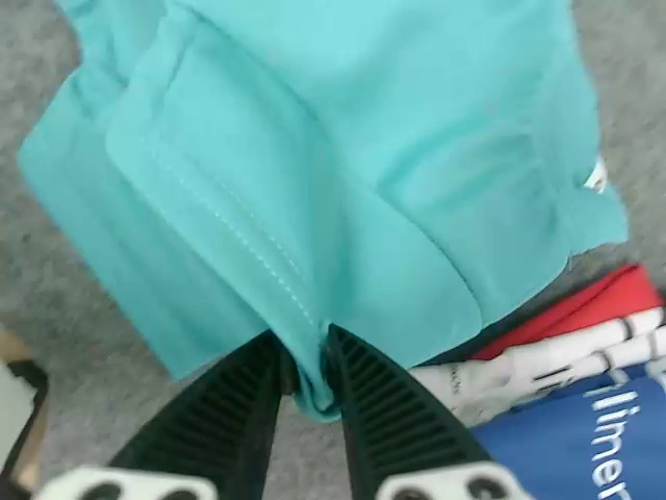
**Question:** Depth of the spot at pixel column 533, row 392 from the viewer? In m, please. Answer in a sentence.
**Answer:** The distance from the camera to the spot at pixel column 533, row 392 is 0.214 m.

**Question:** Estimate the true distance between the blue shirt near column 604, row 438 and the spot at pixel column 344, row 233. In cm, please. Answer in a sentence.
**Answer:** The segment joining the blue shirt near column 604, row 438 and the spot at pixel column 344, row 233 has a length of 14.7 cm.

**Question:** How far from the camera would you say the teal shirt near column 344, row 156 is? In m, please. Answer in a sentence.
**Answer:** The teal shirt near column 344, row 156 appears at a camera distance of 0.172 m.

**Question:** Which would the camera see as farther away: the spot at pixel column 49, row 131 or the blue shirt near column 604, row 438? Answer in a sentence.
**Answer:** As for the spot at pixel column 49, row 131 and the blue shirt near column 604, row 438, the farther away is the blue shirt near column 604, row 438.

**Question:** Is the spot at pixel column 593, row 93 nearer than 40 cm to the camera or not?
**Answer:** yes

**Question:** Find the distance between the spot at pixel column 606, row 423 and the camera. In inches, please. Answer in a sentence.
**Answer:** Along the camera's viewing axis, the spot at pixel column 606, row 423 is 8.0 in out.

